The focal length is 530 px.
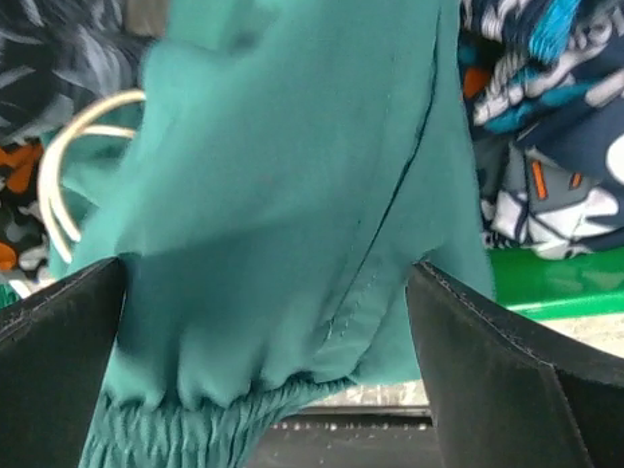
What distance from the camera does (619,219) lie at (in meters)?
0.26

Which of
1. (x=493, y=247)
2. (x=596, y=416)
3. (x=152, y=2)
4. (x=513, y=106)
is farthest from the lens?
(x=152, y=2)

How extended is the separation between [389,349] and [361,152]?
6.1 cm

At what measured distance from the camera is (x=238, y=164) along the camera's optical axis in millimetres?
134

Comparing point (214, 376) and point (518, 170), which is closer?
point (214, 376)

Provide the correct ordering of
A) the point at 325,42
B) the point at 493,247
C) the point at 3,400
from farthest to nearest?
the point at 493,247, the point at 325,42, the point at 3,400

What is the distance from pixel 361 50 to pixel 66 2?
0.31m

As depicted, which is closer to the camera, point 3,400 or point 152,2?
point 3,400

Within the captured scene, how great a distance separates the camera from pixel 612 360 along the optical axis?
0.273ft

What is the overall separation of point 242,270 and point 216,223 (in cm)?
1.4

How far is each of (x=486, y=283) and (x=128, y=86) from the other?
244 millimetres

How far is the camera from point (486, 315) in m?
0.10

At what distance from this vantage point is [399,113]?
0.14 meters

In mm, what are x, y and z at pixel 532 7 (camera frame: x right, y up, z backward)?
(84, 86, -200)

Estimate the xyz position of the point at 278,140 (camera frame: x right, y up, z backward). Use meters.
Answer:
(-0.009, 0.024, -0.135)

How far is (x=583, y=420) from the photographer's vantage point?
66 mm

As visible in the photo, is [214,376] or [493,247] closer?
[214,376]

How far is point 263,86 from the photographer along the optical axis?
13.3 cm

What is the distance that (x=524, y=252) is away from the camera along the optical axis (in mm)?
300

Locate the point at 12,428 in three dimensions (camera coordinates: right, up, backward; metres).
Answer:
(-0.051, -0.033, -0.089)

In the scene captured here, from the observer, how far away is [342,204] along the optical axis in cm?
14.2

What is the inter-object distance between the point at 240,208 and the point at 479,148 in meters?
0.18

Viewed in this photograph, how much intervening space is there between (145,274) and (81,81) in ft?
0.68
